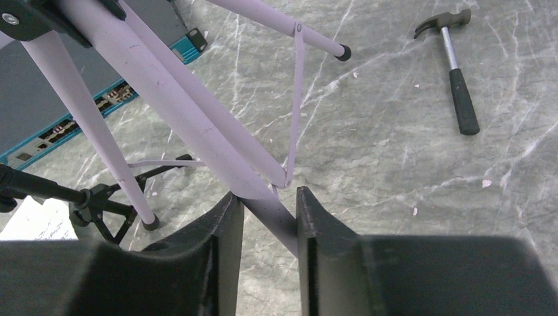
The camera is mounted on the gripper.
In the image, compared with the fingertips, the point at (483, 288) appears lower.
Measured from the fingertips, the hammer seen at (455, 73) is 29 cm away.
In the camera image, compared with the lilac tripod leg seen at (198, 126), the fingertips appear lower.
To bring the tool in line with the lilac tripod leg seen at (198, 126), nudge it left.
